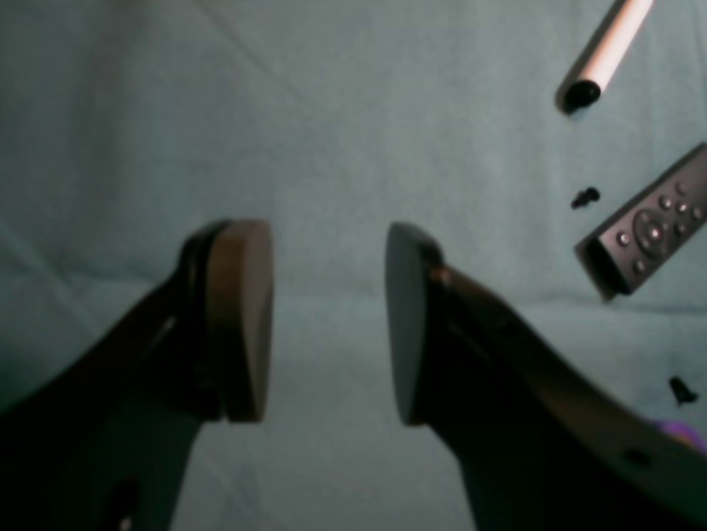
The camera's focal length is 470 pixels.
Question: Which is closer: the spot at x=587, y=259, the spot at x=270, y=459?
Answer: The spot at x=270, y=459

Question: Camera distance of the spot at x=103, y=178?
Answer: 17.3 cm

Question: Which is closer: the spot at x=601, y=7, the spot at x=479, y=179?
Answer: The spot at x=479, y=179

